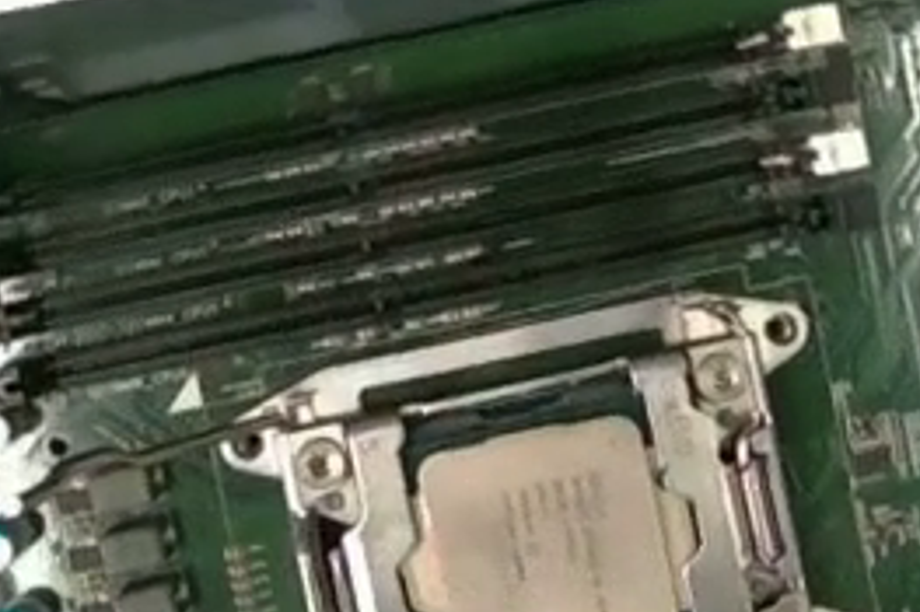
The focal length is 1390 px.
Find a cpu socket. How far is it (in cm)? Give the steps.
Location: (547, 484)
Edge pixels: (309, 594), (786, 497)
Size in pixels = √((786 − 309)² + (594 − 497)²) = 487 px
Physical size ≈ 8.2 cm
Depth = focal length × physical size ÷ size in pixels = 1390 × 8.2 ÷ 487 = 23.4 cm
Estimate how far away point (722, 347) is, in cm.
23.6
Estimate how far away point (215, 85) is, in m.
0.239
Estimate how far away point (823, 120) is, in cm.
23.2
